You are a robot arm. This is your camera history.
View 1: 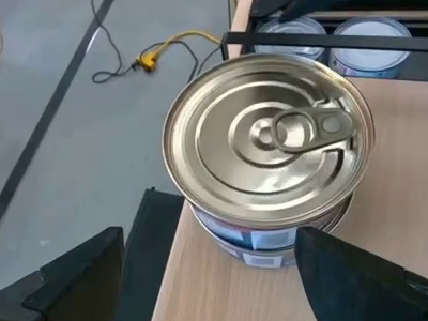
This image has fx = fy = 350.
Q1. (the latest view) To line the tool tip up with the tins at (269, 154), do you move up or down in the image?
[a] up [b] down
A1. a

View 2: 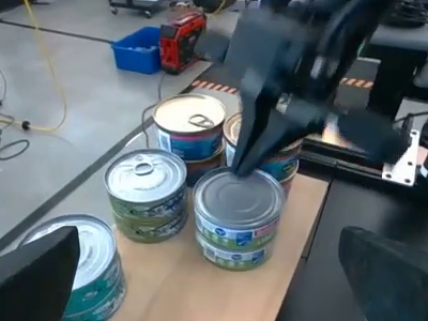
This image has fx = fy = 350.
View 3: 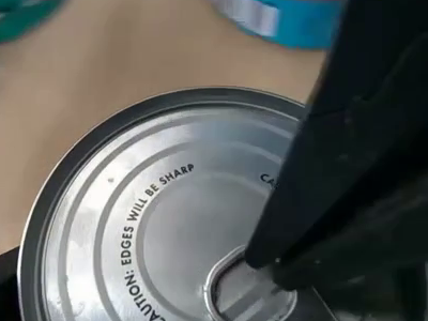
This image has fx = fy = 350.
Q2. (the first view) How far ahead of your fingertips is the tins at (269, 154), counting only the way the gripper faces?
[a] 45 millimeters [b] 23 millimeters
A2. a

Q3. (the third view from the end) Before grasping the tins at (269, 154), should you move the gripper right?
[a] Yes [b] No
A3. a

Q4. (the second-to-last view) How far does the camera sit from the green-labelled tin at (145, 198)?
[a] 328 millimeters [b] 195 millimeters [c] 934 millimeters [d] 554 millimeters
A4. a

